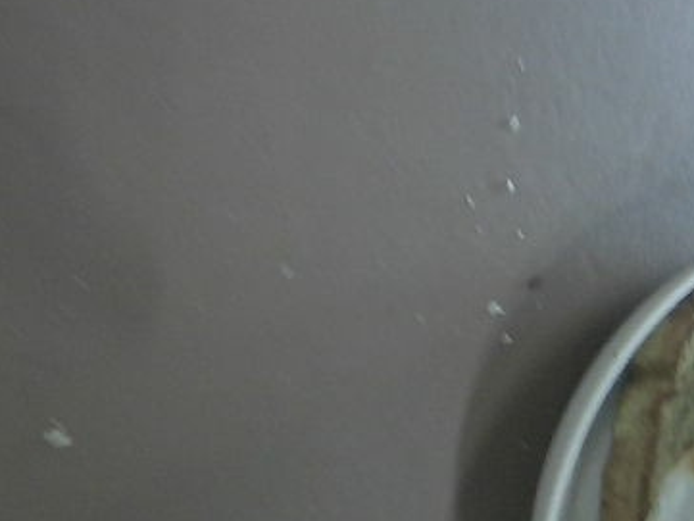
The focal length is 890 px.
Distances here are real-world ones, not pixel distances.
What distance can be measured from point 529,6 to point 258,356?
140 millimetres

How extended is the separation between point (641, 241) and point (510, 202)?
56 millimetres

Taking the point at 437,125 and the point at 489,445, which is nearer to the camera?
the point at 437,125

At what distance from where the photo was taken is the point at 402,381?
0.918 feet

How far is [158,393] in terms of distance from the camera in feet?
0.82

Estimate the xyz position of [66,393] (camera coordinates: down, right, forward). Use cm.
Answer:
(3.5, -7.4, 24.0)

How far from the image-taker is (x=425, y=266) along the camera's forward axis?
278 millimetres

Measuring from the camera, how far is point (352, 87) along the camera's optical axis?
26.2 centimetres

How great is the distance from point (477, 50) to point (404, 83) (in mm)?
28

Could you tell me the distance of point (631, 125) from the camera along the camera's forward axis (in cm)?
30.4

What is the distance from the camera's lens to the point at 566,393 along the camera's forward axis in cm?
30.5

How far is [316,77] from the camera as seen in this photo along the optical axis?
0.26 m

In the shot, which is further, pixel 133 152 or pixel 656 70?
pixel 656 70

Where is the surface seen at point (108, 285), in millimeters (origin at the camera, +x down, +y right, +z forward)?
(7, -64, 241)

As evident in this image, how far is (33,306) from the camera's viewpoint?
0.23 meters

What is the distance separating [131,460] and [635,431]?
160 mm

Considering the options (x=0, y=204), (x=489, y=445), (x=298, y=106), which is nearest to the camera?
(x=0, y=204)

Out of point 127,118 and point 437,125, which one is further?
point 437,125

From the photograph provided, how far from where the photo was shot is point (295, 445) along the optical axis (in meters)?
0.27

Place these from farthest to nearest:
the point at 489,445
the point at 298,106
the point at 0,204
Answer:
the point at 489,445, the point at 298,106, the point at 0,204

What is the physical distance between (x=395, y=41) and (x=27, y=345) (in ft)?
0.44

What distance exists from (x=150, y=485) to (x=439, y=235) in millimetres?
112

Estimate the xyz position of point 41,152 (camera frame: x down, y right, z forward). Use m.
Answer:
(-0.028, -0.078, 0.230)
